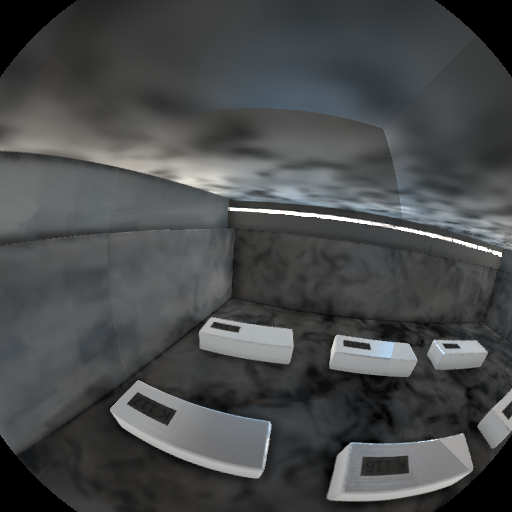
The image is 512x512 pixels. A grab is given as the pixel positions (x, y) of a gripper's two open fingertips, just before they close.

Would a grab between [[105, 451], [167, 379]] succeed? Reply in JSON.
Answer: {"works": false, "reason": "blocked"}

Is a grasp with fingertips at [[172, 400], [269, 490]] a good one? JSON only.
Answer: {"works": false, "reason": "finger_hits_object"}

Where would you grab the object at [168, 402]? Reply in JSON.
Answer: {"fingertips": [[169, 473], [206, 403]]}

